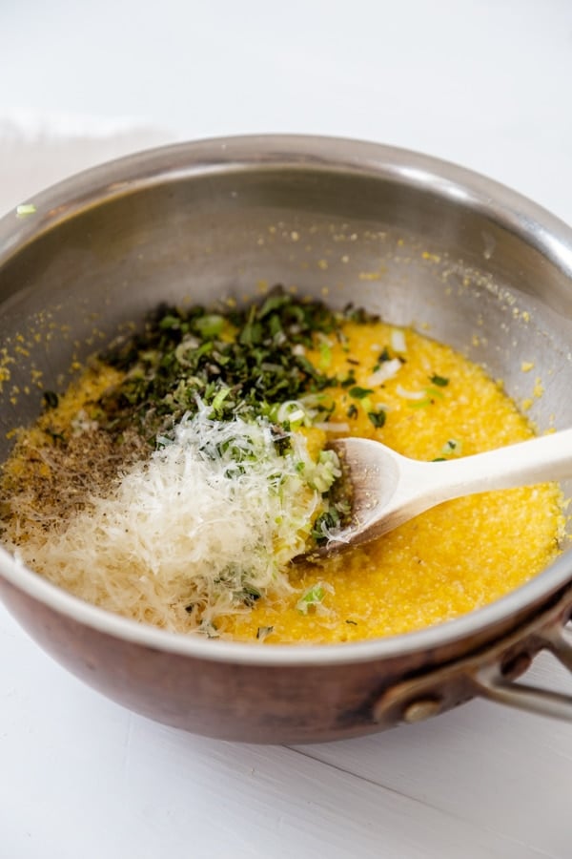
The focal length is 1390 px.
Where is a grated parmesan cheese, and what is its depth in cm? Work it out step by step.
Position in the image: (192, 524)
Opposite edges: (57, 581), (337, 464)
Apparent size = √((337 - 57)² + (581 - 464)²) = 303 px
Real size ≈ 10.5 cm
Depth = focal length · real size / apparent size = 1390 · 10.5 / 303 = 48.2 cm
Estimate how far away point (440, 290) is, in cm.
57.6
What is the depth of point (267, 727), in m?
0.412
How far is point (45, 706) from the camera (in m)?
0.470
